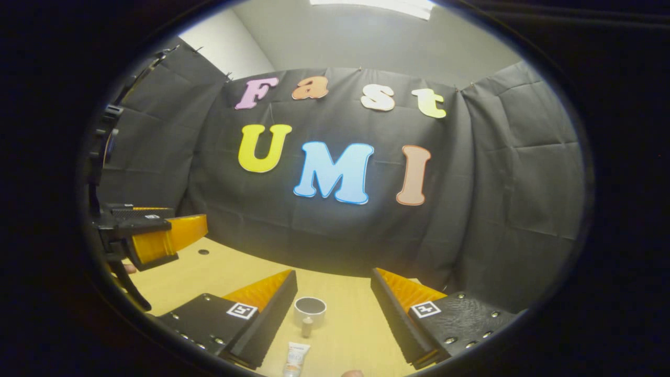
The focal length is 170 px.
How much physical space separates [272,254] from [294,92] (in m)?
0.94

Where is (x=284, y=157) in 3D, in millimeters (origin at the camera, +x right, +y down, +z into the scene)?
(-232, -181, 716)

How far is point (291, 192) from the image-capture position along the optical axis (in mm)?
705

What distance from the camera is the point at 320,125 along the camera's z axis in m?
0.71

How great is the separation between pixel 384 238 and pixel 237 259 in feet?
2.13

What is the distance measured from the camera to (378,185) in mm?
681

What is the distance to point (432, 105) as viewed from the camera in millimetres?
699

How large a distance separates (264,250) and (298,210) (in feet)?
0.94

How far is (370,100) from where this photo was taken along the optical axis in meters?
0.72

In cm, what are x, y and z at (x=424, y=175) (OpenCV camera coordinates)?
(40.0, -9.1, 68.1)

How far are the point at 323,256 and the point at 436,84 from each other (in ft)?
4.30

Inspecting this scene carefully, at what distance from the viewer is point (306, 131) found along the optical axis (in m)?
0.72

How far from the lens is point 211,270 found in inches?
17.10

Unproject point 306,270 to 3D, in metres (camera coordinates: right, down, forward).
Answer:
(-0.123, 0.376, 0.639)

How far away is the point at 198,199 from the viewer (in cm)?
71.3

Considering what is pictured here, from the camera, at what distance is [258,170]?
28.37 inches

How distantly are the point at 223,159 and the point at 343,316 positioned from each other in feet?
3.10

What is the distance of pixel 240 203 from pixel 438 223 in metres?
0.94
